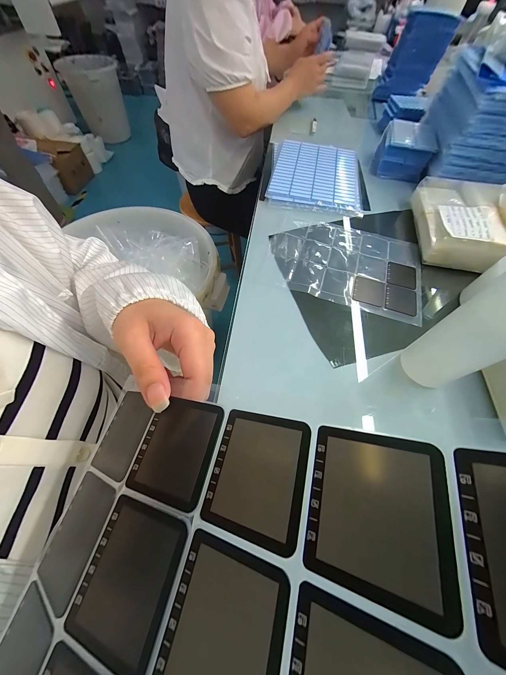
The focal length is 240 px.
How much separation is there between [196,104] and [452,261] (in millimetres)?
737

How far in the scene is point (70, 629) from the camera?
0.363ft

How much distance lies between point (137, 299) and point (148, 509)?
0.14 metres

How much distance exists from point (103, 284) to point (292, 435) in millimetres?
192

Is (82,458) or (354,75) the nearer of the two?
(82,458)

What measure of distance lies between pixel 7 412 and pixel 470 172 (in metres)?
0.80

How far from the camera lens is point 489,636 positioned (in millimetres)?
68

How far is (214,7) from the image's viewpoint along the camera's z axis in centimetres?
47.2

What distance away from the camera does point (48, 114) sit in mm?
1643

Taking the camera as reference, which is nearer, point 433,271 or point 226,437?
point 226,437

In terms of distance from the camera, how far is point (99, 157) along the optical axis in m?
1.81

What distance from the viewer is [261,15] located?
1.01 metres

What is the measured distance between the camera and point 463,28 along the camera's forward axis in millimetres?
1139

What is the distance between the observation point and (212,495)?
123 mm

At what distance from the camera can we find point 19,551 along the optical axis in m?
0.18

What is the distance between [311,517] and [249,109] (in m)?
0.92

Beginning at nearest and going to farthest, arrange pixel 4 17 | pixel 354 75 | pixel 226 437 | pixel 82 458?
pixel 226 437
pixel 82 458
pixel 354 75
pixel 4 17

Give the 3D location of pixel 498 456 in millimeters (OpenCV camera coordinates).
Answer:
(87, 42, 84)

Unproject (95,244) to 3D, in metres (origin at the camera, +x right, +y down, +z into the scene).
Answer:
(-0.219, -0.129, 0.328)

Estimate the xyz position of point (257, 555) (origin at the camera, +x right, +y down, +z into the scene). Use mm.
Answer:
(2, 95, 102)

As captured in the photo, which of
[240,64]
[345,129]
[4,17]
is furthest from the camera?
[4,17]

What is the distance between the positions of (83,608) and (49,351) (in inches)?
7.31

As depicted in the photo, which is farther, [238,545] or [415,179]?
[415,179]
